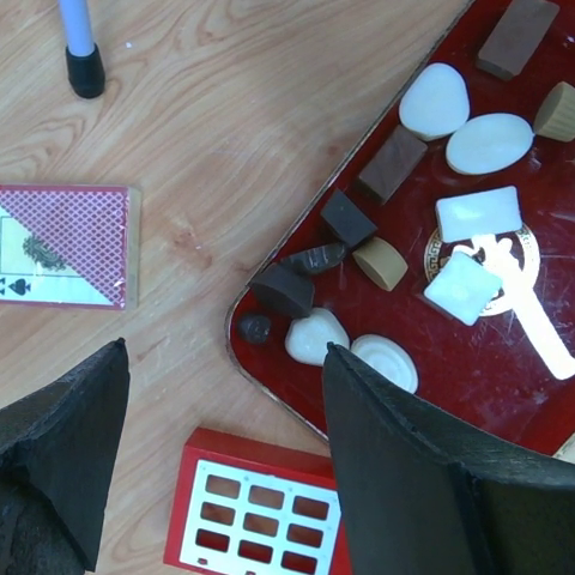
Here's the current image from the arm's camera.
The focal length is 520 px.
Input: Which side of the white block located at (476, 215) is the inner side, facing the playing card located at (53, 248), in the image, right or left? Answer in JSON.
Output: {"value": "left"}
Input: Bucketing x into two bins where bin 0 is the left half, which does the playing card located at (53, 248) fall in, column 0 or column 1? Answer in JSON.
Output: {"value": "column 0"}
Input: Should the robot plan a wider path for the white block located at (476, 215) than for the playing card located at (53, 248)? Answer in JSON.
Output: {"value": "no"}
Input: Drag the white block located at (476, 215) horizontally toward the nearest side edge of the frame. Which of its sides is at the front, left or right? Answer in JSON.
Output: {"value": "right"}
Input: Would a sticker reading 'bigger of the pair' be misplaced if it went on the white block located at (476, 215) rather than the playing card located at (53, 248)? Answer in JSON.
Output: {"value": "yes"}
